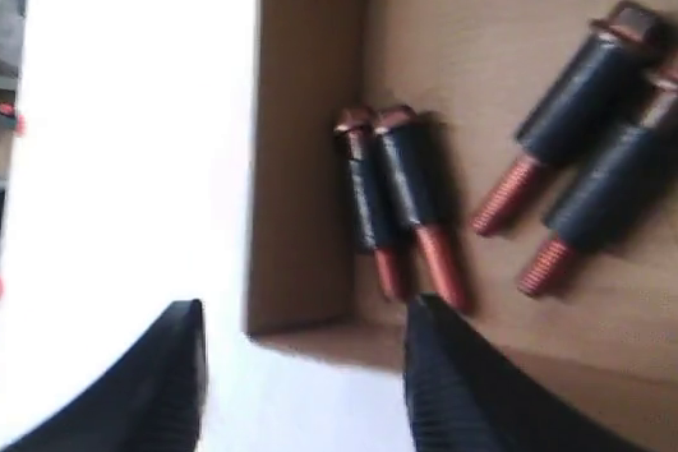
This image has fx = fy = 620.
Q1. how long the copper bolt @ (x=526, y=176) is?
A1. 3.0 centimeters.

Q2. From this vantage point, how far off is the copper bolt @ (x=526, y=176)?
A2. 19.1 centimeters.

